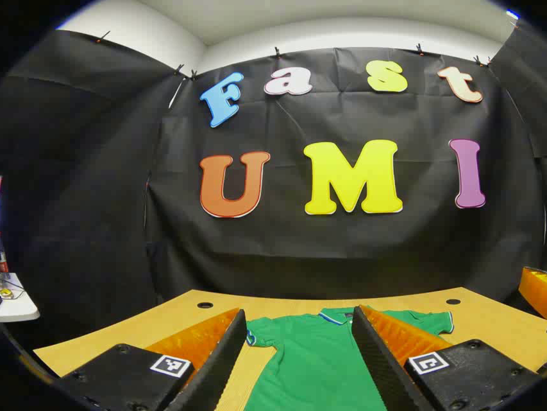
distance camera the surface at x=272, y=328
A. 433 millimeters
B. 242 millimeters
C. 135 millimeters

A

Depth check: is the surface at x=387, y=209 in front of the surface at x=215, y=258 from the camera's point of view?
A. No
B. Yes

B

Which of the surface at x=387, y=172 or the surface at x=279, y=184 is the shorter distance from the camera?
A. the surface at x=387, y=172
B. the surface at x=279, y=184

A

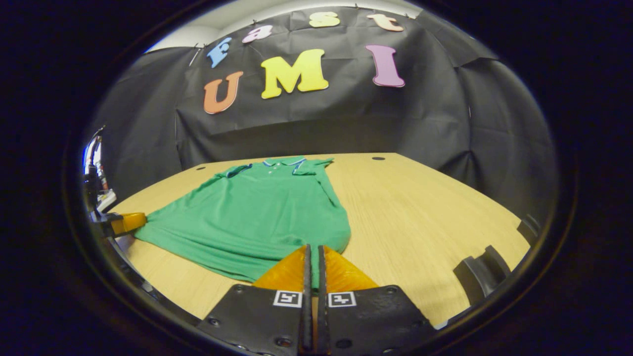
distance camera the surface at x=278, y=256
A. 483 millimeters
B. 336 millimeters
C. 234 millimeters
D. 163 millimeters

D

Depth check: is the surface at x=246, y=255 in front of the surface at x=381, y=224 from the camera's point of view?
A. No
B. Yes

B

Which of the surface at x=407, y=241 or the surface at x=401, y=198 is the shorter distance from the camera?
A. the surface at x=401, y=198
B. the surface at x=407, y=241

B

